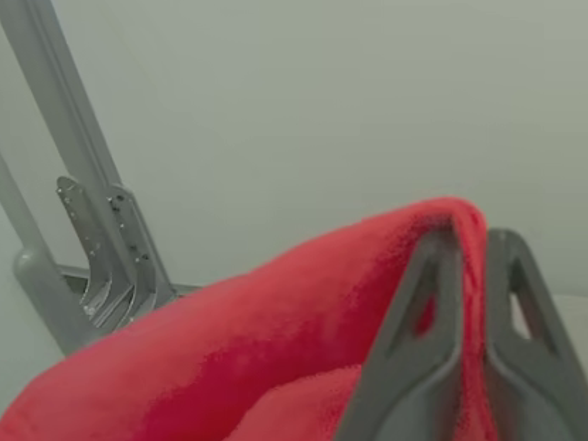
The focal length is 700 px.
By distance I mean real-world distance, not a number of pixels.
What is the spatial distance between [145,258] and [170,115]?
0.237m

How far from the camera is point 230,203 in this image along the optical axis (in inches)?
34.14

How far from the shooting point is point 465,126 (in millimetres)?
685

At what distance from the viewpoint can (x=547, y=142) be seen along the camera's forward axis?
2.168 feet

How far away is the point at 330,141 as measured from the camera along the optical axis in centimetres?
75.8

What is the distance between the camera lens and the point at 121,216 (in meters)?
0.933

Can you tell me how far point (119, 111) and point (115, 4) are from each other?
131 millimetres

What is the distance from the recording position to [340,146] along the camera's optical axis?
758 millimetres

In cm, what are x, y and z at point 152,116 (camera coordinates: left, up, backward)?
(15.4, 11.7, -82.7)

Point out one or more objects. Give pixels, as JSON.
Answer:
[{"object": "plain red garment", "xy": [213, 394]}]

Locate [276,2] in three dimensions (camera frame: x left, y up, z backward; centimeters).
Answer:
(1.5, 21.1, -68.3)

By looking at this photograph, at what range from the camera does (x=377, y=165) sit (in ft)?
2.475

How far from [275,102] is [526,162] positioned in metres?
0.272

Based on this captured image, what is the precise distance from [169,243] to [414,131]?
38.7 cm

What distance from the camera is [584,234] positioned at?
2.322 feet
